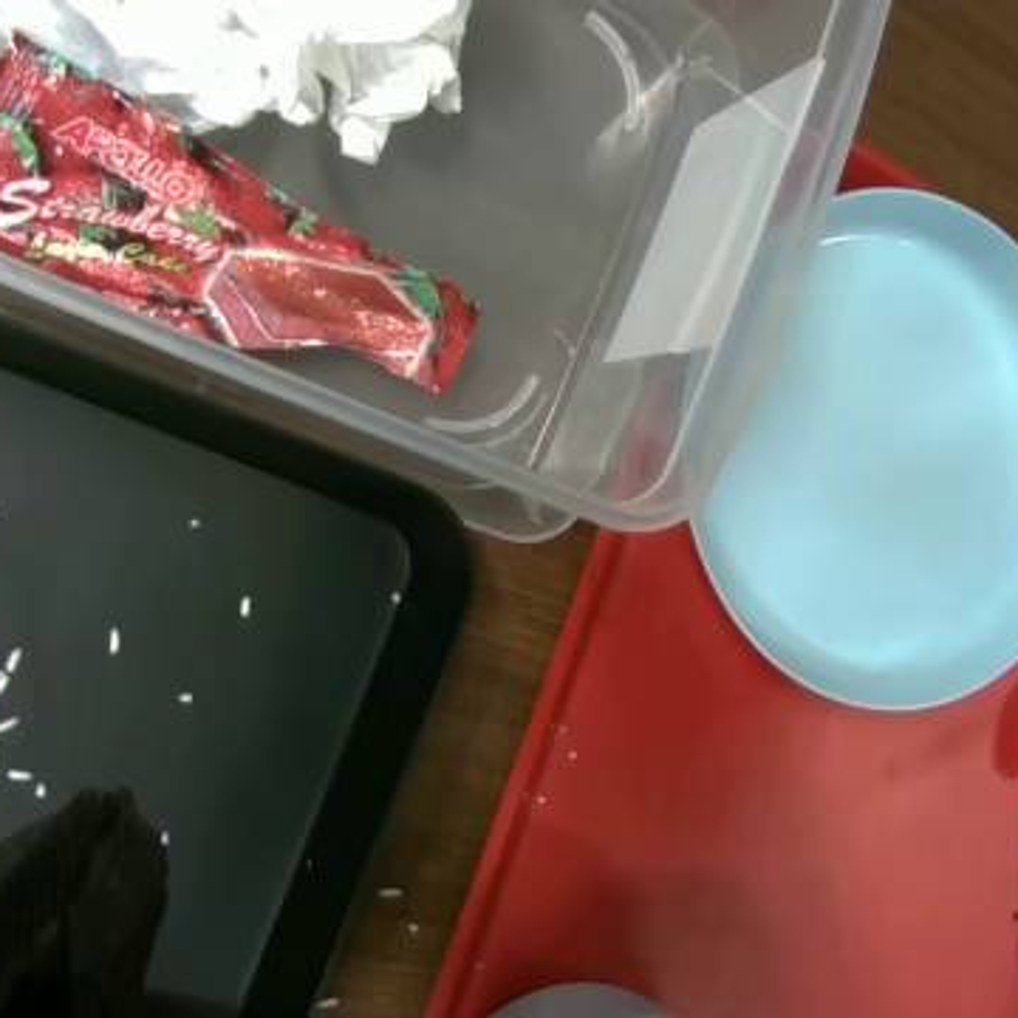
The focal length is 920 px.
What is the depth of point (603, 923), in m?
0.304
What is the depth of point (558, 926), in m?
0.298
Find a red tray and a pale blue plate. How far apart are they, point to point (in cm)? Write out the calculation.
Red tray: at (764, 844), depth ≈ 32.8 cm
Pale blue plate: at (892, 527), depth ≈ 34.4 cm
Offset in the image plane ≈ 12.4 cm
Depth offset = 34.4 - 32.8 = 1.6 cm
Distance = √(offset in the image plane² + depth offset²) = √(12.4² + 1.6²) = 12.5 cm
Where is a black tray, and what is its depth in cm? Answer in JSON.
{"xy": [106, 456], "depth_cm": 24.7}
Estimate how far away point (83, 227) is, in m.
0.235
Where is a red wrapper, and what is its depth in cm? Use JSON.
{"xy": [86, 185], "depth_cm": 23.5}
